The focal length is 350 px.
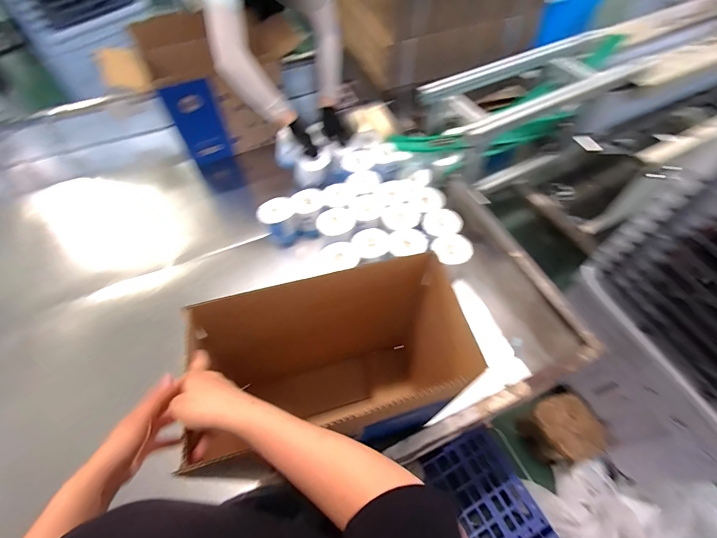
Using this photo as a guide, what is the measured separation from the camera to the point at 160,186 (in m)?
1.30

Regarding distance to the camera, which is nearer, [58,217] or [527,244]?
[58,217]

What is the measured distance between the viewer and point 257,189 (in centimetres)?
120.7

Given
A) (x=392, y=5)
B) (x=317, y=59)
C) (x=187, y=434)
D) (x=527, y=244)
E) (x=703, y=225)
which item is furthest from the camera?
(x=527, y=244)

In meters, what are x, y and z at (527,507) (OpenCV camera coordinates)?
(0.627, 0.885, 1.280)

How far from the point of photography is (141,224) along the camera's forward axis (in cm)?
130.4

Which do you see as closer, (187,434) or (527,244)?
(187,434)

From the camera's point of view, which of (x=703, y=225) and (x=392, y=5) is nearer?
(x=703, y=225)

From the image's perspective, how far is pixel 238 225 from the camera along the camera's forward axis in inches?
46.58

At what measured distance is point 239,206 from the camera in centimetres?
119.9

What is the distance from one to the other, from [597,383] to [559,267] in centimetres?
120.4

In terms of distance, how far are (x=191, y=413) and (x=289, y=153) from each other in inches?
39.20

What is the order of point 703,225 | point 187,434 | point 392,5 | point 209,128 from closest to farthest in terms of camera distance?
point 187,434 < point 703,225 < point 392,5 < point 209,128

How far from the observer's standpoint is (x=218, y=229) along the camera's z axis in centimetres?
120.6

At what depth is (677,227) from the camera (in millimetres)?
864

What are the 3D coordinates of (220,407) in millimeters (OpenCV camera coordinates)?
(-144, 145, 360)

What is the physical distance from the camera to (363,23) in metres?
1.20

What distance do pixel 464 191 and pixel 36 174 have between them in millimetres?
1697

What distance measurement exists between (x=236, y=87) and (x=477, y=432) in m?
1.53

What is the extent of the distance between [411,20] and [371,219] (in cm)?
66.7

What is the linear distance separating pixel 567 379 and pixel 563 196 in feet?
4.75

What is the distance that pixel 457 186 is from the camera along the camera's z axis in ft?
3.61

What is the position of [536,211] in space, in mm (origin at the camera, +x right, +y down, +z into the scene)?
(1148, -369, 2221)
